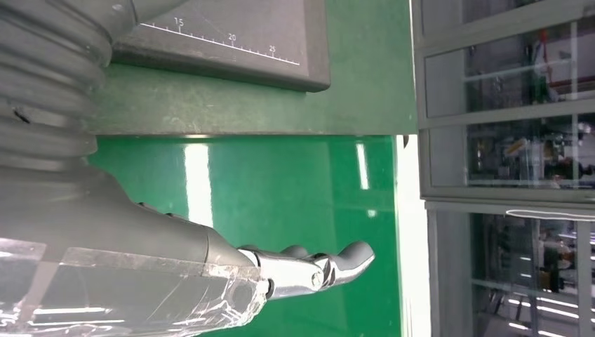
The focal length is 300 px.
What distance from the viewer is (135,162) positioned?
0.25m

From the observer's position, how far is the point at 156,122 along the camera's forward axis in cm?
24.0

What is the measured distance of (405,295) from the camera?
2.253ft
